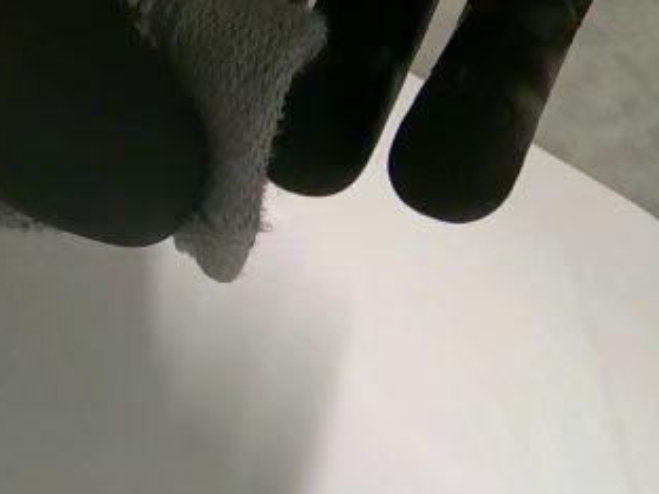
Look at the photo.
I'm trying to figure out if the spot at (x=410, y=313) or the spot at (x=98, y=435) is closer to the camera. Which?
spot at (x=98, y=435)
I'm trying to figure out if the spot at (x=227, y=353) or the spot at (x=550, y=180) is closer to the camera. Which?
spot at (x=227, y=353)
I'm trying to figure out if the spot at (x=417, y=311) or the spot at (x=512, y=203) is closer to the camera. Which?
spot at (x=417, y=311)
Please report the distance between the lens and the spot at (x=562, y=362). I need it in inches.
14.0
